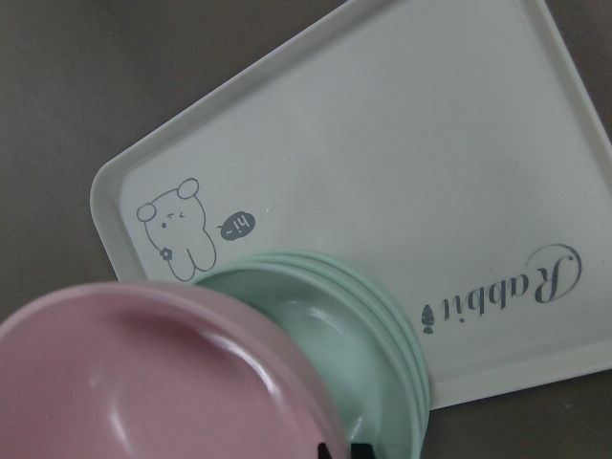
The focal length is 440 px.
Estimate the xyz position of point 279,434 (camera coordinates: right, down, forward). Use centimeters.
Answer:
(-1.1, 8.5, 18.1)

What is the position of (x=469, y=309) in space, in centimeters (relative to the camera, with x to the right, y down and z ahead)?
(8.9, 4.4, 23.9)

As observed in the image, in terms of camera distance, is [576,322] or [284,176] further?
[284,176]

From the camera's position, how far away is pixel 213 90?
0.926 ft

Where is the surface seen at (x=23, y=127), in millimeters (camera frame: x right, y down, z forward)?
(-228, -81, 355)

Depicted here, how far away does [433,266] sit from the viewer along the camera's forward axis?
0.243m

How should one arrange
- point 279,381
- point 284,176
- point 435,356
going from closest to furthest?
1. point 279,381
2. point 435,356
3. point 284,176

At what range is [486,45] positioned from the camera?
0.219m

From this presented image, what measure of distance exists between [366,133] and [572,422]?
0.187 meters

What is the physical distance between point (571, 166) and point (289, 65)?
159mm

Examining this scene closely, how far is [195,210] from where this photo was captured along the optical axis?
0.984ft

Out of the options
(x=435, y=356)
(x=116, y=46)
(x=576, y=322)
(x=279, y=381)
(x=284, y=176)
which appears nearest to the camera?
(x=279, y=381)

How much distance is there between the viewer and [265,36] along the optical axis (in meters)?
0.264

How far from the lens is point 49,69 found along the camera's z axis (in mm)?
335

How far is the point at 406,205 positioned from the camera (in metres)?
0.245

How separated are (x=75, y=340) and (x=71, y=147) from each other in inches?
8.27

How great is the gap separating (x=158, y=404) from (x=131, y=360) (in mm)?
22

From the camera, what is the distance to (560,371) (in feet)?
0.733

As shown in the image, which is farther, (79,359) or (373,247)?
(373,247)

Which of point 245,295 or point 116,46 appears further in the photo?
point 116,46

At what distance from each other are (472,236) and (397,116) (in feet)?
0.250

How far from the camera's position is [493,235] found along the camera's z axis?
229 mm

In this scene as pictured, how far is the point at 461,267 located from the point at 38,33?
34.7 centimetres
